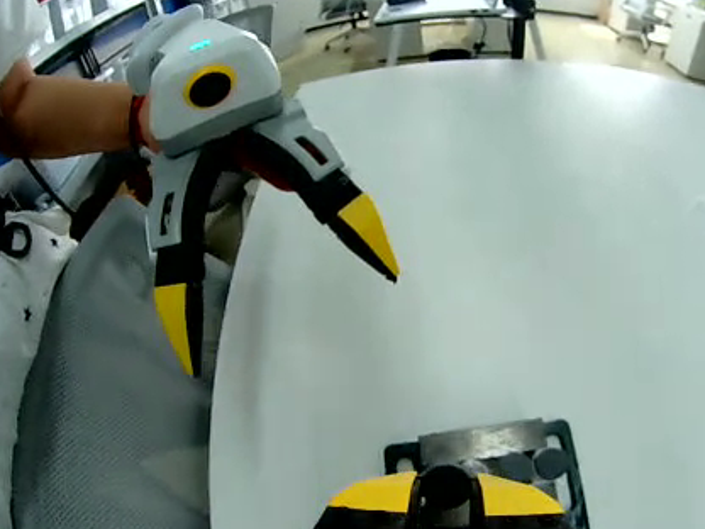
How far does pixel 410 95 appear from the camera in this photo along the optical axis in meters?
0.549

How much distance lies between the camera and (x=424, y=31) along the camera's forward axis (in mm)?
2873

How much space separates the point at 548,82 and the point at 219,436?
71.2 centimetres

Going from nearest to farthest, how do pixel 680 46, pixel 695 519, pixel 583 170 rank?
pixel 695 519 → pixel 583 170 → pixel 680 46

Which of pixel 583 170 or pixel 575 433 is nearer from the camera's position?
pixel 575 433

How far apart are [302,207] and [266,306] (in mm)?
133

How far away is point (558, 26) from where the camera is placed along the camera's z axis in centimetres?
282.3

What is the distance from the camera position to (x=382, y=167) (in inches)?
17.22

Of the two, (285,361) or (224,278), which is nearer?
(285,361)

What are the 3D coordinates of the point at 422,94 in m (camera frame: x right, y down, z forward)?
(0.102, -0.287, 0.548)

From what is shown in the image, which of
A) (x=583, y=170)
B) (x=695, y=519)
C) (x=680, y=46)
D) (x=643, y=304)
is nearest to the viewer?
(x=695, y=519)

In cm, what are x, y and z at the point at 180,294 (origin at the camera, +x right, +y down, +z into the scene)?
(-9.2, 1.3, 17.4)

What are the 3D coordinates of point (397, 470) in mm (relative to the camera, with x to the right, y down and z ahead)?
(26, 145, 224)

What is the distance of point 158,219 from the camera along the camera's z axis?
0.586 ft

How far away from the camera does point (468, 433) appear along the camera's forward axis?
192mm

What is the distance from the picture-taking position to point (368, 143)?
1.567 ft

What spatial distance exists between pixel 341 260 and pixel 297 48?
148.35 inches

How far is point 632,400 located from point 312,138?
0.301 m

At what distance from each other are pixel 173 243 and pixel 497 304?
0.250m

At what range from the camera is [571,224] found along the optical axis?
1.052 feet

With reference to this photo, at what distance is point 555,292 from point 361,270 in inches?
7.09

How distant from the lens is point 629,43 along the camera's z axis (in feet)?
8.221

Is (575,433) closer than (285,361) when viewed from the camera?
Yes
